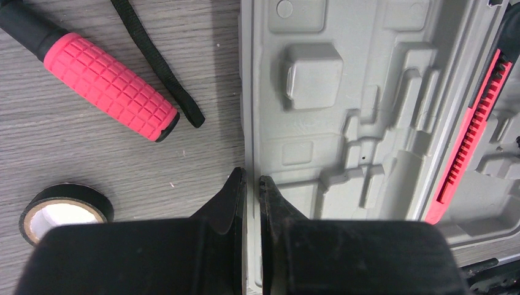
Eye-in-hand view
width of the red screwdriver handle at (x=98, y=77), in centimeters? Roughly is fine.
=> About 2 centimeters, judging by the image.
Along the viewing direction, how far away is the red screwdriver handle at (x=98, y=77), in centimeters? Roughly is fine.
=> The depth is 11 centimeters.
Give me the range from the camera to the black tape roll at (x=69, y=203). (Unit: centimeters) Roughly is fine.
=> Roughly 14 centimeters from the viewpoint.
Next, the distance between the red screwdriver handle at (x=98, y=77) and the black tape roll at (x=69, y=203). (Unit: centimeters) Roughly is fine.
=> Roughly 7 centimeters in a straight line.
